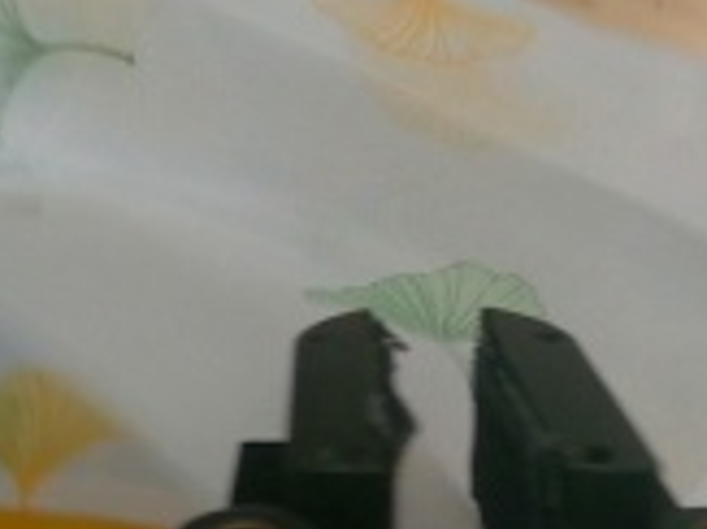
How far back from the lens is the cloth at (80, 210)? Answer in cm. I'd say 25.7 cm.
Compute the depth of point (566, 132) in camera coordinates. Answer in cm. Looks like 27.8 cm.
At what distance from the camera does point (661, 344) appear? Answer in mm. Point (661, 344) sits about 244 mm away.
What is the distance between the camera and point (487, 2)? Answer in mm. 299 mm, roughly.
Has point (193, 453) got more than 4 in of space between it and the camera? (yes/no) yes
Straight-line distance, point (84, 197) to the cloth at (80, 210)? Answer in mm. Around 5 mm.
